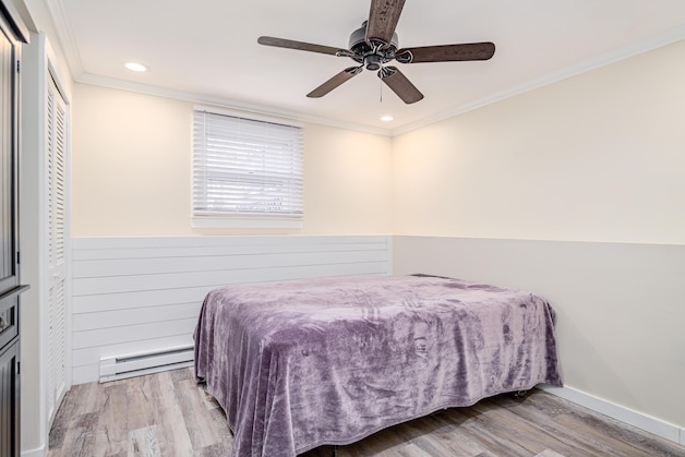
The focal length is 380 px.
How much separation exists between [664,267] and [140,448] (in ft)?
10.3

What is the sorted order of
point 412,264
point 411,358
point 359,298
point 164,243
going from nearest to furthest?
point 411,358 < point 359,298 < point 164,243 < point 412,264

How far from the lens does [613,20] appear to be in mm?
2109

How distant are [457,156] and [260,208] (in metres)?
1.99

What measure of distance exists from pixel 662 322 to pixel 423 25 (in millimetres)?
2248

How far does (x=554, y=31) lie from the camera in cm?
223

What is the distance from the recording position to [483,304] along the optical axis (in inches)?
97.2

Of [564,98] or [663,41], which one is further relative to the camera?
[564,98]

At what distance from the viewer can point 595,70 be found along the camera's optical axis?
259 cm

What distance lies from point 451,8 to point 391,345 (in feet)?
6.05

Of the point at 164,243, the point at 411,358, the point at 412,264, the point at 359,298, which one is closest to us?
the point at 411,358

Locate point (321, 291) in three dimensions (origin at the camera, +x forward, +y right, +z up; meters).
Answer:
(2.70, -0.15, -0.46)

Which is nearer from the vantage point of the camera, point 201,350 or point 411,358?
point 411,358

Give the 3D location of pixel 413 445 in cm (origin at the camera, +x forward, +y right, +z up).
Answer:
(207, 40, -120)

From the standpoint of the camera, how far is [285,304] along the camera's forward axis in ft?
7.33

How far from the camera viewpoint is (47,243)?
2013mm

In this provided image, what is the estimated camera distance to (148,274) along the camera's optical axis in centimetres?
307

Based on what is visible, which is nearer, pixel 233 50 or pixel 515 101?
pixel 233 50

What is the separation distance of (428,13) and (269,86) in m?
1.49

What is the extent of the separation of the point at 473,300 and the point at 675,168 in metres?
1.42

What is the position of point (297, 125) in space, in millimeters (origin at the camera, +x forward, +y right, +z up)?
(3826, -461, 1046)

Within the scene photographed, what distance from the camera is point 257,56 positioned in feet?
8.46

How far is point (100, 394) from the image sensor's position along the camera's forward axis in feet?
8.71
